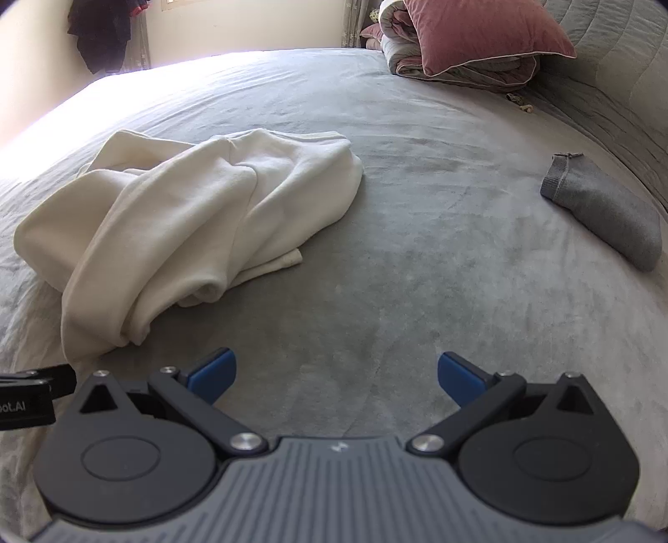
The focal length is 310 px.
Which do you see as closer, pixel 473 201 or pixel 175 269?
pixel 175 269

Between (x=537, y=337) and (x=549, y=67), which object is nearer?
(x=537, y=337)

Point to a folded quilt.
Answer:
(417, 58)

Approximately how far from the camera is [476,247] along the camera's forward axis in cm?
26.1

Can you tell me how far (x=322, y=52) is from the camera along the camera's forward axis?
1.067 meters

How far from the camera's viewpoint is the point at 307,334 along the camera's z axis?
19.7 cm

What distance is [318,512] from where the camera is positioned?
39mm

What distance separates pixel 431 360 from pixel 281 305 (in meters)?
0.107

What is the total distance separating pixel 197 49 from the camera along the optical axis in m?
1.810

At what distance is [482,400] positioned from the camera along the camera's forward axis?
0.070 m

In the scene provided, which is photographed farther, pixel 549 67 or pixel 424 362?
pixel 549 67

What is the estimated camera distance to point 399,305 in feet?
0.705

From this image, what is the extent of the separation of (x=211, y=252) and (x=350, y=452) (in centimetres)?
16.0

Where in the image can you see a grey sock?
[601, 208]

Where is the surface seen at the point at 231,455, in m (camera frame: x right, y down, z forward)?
(-0.022, 0.036, 0.053)

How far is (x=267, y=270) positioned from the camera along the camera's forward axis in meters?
0.226

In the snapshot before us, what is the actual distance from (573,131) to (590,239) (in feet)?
1.637

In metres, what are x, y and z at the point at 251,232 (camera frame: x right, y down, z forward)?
(-0.059, -0.031, 0.205)

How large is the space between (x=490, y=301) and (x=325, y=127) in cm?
35.3

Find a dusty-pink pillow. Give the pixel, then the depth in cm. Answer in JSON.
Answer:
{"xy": [479, 37], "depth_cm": 51.5}
